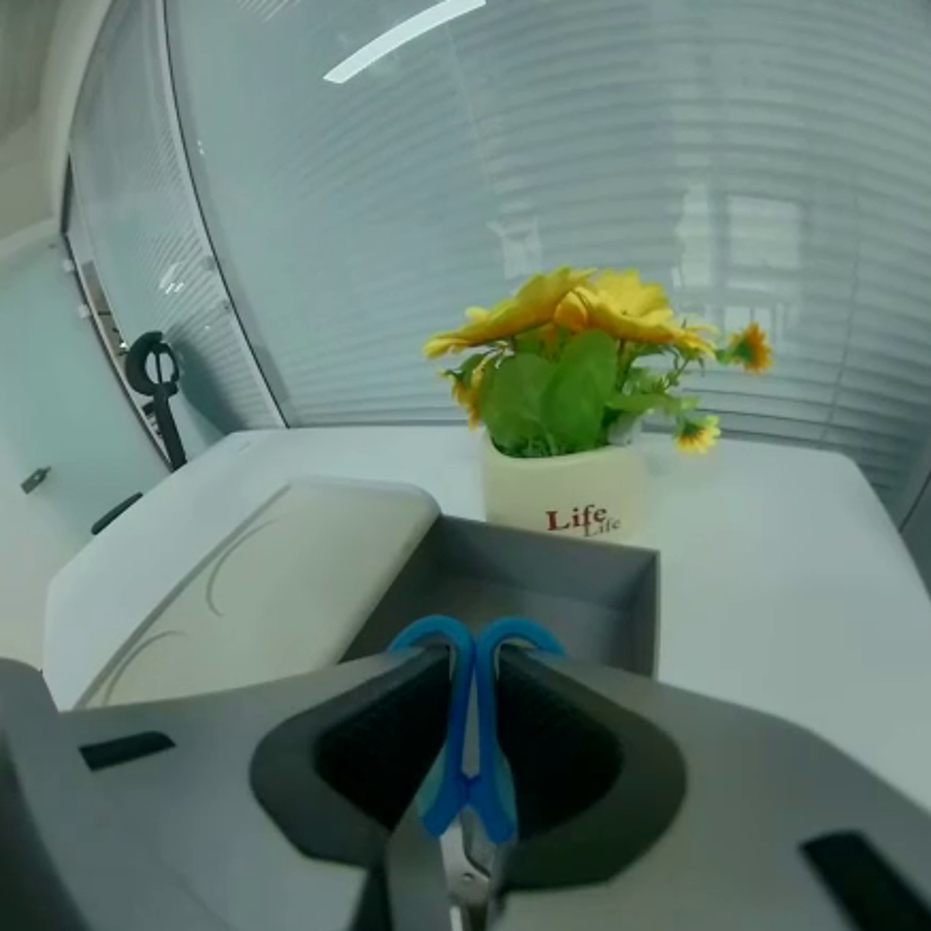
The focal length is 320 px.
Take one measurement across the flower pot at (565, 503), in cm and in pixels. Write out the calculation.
Real size ≈ 11.1 cm
Opposite edges: (482, 480), (648, 495)
Size in the image = √((648 - 482)² + (495 - 480)²) = 167 px
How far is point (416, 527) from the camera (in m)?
0.166
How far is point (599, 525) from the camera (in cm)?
19.4
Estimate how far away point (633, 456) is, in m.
0.180
